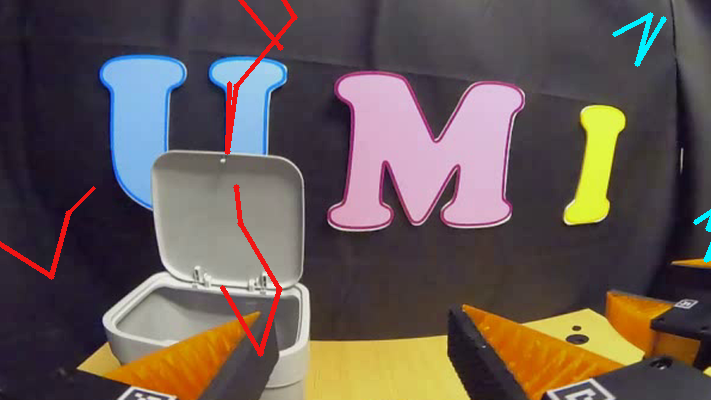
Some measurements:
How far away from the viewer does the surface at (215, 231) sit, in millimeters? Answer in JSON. {"answer_mm": 467}
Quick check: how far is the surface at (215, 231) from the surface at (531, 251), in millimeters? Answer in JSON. {"answer_mm": 640}
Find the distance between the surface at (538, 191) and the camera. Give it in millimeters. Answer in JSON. {"answer_mm": 721}
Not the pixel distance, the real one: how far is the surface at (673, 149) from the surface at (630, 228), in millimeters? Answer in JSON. {"answer_mm": 268}
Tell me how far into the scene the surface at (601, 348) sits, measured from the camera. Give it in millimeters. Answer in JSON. {"answer_mm": 673}
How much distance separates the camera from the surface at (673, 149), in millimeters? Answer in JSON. {"answer_mm": 746}
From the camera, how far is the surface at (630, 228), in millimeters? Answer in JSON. {"answer_mm": 796}
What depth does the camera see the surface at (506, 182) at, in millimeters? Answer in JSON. {"answer_mm": 702}
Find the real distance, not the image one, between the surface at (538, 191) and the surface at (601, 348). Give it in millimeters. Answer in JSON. {"answer_mm": 453}
